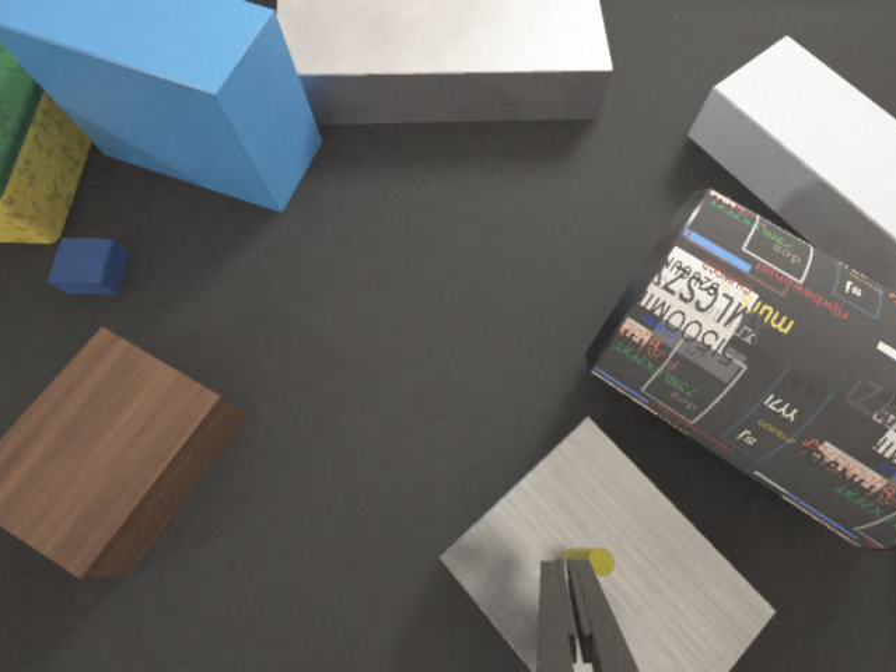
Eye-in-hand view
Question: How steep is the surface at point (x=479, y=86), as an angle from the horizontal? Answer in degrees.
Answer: Around 90 degrees.

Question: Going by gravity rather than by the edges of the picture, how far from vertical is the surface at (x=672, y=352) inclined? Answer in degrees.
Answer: Around 37 degrees.

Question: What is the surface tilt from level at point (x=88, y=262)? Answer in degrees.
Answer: Around 0 degrees.

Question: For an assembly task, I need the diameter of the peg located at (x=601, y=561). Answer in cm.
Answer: Around 0.7 centimetres.

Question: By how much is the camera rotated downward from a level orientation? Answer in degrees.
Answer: Around 69 degrees.

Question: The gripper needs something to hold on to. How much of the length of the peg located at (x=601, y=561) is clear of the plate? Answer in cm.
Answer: Around 3.9 centimetres.

